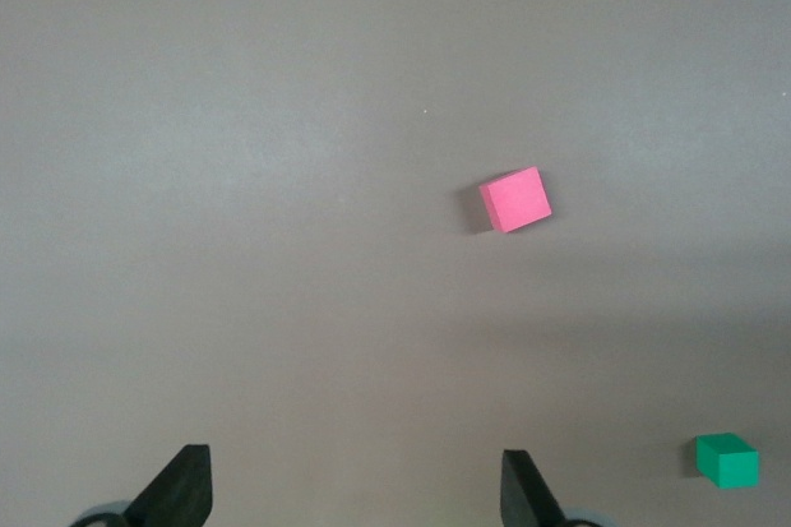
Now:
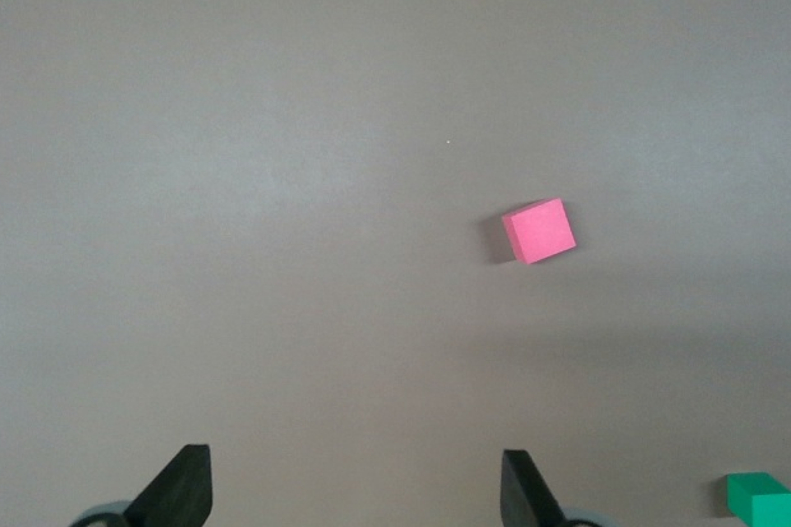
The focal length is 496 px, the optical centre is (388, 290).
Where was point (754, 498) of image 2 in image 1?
[721, 457]
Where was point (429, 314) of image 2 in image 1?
[408, 285]
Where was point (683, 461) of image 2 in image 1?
[655, 425]
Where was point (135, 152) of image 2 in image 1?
[106, 123]
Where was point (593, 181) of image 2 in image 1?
[569, 151]
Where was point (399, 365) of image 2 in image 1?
[379, 336]
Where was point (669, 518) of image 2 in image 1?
[642, 480]
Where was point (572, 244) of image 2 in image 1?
[548, 212]
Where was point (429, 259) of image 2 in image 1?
[407, 230]
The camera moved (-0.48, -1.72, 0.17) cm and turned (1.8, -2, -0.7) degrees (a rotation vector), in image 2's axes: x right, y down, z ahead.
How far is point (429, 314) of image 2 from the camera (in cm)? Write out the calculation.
Same point in image 1: (408, 285)
Lens distortion: small
Without the rotation = (408, 285) rotated by (-1.8, 2, 0.7) degrees = (425, 301)
Parallax in y = 301 - 314 = -13 px
Pixels from centre = 301 - 290 = 11 px
Depth = (focal length * move down - pixels from centre * move ahead) / parallax = (496 * (-1.72) - 11 * 0.17) / (-13) = (-853.12 - 1.87) / (-13) = -854.99 / (-13) = 65.8 cm
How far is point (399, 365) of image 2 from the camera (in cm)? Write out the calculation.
Same point in image 1: (379, 336)
Lens distortion: small
Without the rotation = (379, 336) rotated by (-1.8, 2, 0.7) degrees = (396, 352)
Parallax in y = 352 - 365 = -13 px
Pixels from centre = 352 - 290 = 62 px
Depth = (focal length * move down - pixels from centre * move ahead) / parallax = (496 * (-1.72) - 62 * 0.17) / (-13) = (-853.12 - 10.54) / (-13) = -863.66 / (-13) = 66.4 cm
